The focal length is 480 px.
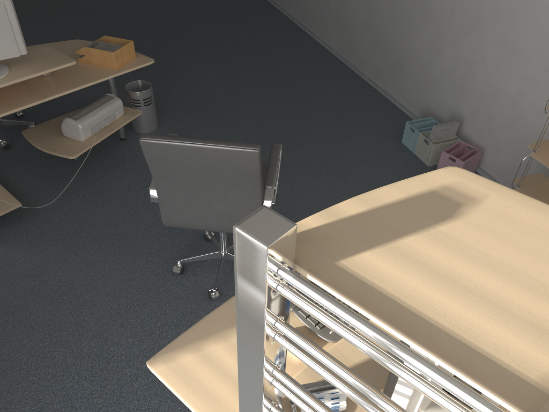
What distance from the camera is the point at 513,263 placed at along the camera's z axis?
32.4 inches

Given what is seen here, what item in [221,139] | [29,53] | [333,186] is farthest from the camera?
[221,139]

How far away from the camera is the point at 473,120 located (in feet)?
11.8

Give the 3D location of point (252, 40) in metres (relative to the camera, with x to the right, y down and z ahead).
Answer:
(-0.25, -1.93, 5.55)

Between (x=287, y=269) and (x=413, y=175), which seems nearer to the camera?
(x=287, y=269)

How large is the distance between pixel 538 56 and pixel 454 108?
0.84m

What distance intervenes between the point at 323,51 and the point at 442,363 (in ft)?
16.7

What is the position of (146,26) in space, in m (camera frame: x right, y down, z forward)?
(-1.56, -2.19, 5.80)

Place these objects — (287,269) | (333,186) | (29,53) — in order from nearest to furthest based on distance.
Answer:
(287,269) → (29,53) → (333,186)

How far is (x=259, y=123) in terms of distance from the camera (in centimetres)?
408

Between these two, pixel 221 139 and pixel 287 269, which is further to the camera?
pixel 221 139

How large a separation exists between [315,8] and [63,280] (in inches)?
168

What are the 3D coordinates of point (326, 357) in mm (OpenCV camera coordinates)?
(88, 255, 803)

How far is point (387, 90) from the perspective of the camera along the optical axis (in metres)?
4.53

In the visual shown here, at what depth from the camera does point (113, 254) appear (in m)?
2.84

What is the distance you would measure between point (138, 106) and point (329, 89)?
182 centimetres

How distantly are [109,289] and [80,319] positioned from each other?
226 millimetres

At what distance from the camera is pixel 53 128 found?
3382mm

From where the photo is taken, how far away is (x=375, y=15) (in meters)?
4.46

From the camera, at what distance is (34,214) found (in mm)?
3088

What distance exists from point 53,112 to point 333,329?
404 cm

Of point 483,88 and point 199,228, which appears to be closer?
point 199,228

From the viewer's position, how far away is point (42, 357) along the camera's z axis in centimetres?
230
